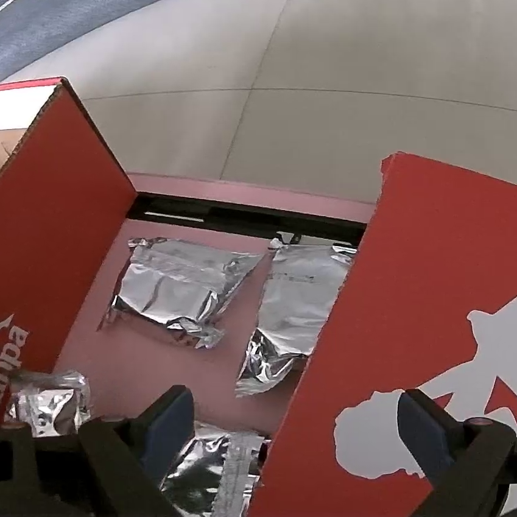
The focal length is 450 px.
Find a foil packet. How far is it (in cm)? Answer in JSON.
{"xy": [305, 280], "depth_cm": 24.8}
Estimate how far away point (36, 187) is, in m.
0.23
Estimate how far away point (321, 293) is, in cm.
24.3
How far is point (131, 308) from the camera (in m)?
0.25
